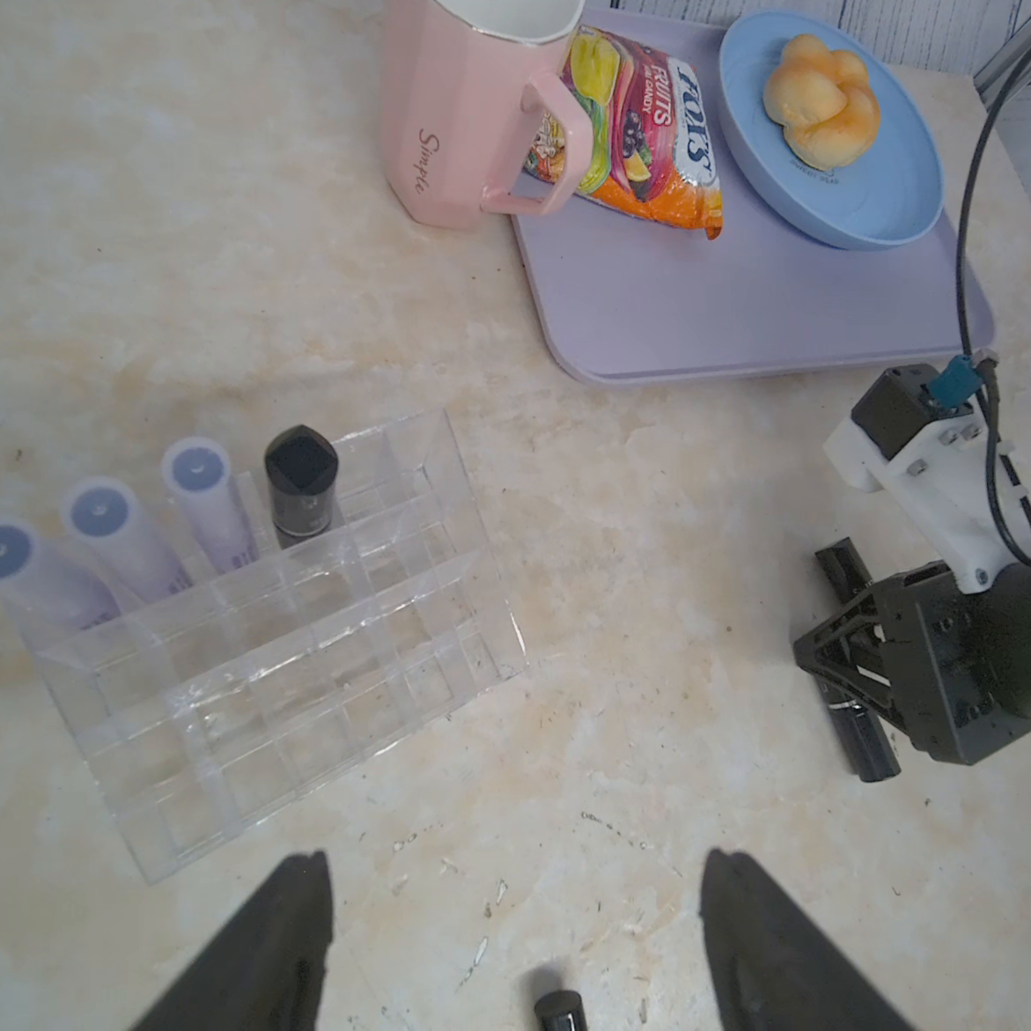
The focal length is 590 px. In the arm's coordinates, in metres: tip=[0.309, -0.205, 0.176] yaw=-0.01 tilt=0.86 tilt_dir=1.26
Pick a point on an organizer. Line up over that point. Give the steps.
Organizer: pixel (222, 760)
Where the gripper would land: (372, 805)
Offset right in the image: about -0.057 m
Offset up in the image: about 0.016 m
Image right, in the arm's axes = (cos(yaw), sin(yaw)) = (cos(-0.01), sin(-0.01)) = (1.000, -0.010)
Image up, in the arm's axes = (-sin(yaw), cos(yaw)) = (0.010, 1.000)
Move = offset right * image right + offset up * image up = -0.057 * (1.000, -0.010) + 0.016 * (0.010, 1.000) = (-0.057, 0.017) m
Target = tip + move = (0.309, -0.205) + (-0.057, 0.017) = (0.252, -0.188) m
Distance to move = sqrt((-0.057)^2 + 0.017^2) = 0.059 m
Already lined up (within 0.02 m)? 0.059 >= 0.02, so no
